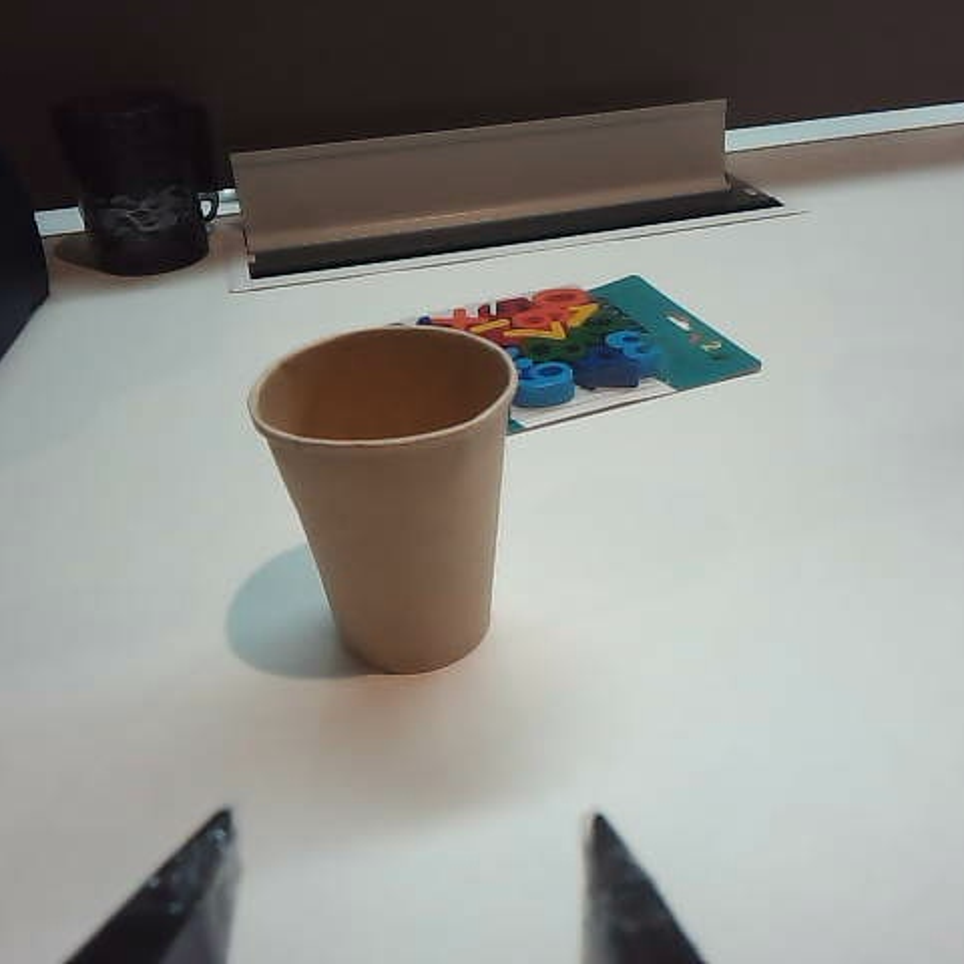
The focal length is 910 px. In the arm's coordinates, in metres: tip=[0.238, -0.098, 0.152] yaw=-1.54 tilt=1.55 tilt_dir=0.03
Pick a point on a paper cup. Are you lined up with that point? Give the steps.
Paper cup: pixel (380, 420)
Where the gripper would land, going straight down: below the image
Gap right in the image ≈ -0.036 m
Gap up in the image ≈ 0.209 m
Image right, in the arm's axes = (cos(yaw), sin(yaw)) = (cos(-1.54), sin(-1.54)) = (0.031, -1.000)
Image up, in the arm's axes = (-sin(yaw), cos(yaw)) = (1.000, 0.031)
Move = gap right × image right + gap up × image up = -0.036 × (0.031, -1.000) + 0.209 × (1.000, 0.031) = (0.208, 0.042) m
Target = tip + move = (0.238, -0.098) + (0.208, 0.042) = (0.446, -0.056) m
Length of the move = √(0.208² + 0.042²) = 0.212 m
Lined up (within 0.02 m)? 0.212 ≥ 0.02, so no
